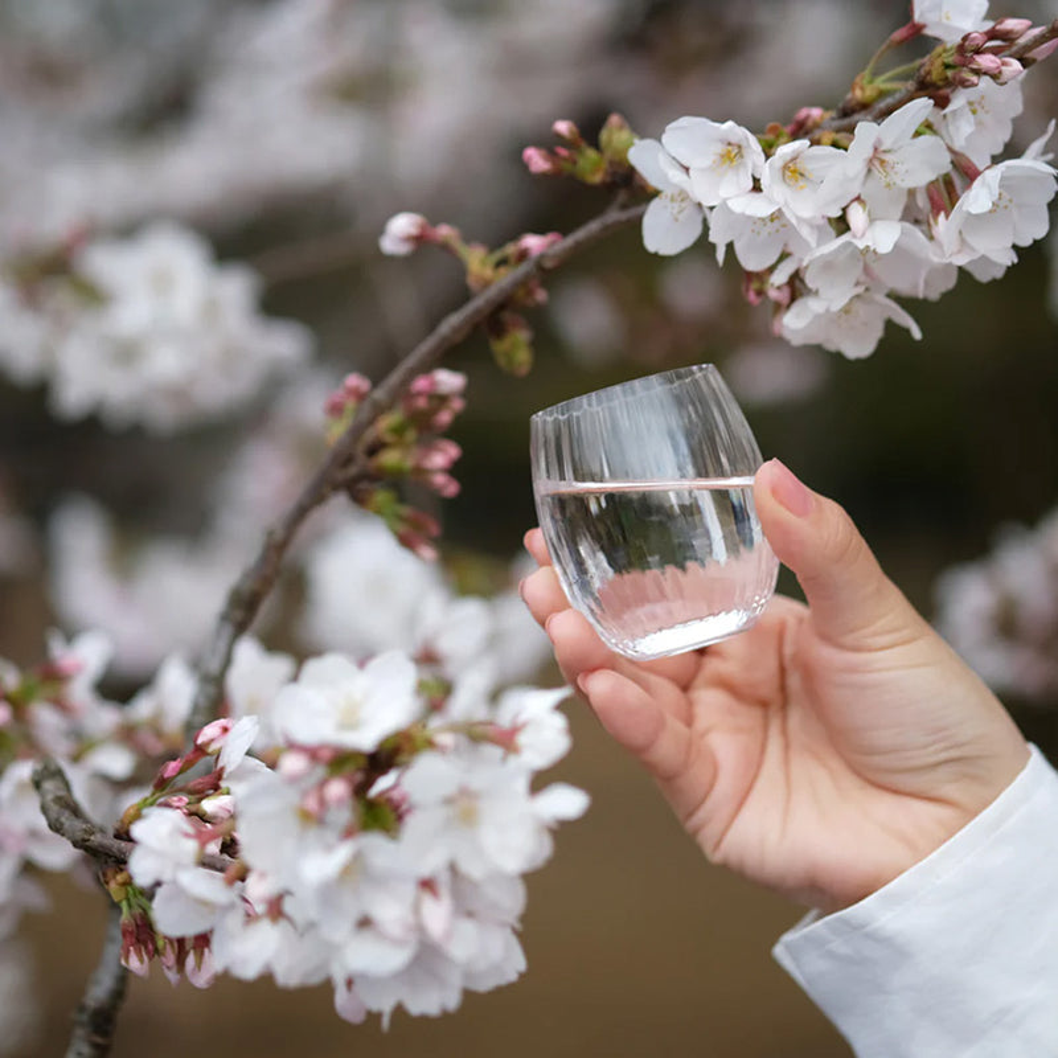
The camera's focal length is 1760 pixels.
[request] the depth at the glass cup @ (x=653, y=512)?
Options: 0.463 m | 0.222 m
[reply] 0.463 m
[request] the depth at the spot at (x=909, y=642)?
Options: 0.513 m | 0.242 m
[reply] 0.513 m
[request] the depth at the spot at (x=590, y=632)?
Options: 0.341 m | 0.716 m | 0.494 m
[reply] 0.494 m
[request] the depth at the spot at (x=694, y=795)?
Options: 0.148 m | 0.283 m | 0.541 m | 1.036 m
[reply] 0.541 m
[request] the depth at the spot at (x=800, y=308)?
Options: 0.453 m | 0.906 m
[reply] 0.453 m
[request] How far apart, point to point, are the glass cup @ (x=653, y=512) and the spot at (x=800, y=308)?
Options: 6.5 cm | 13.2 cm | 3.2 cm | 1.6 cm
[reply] 6.5 cm
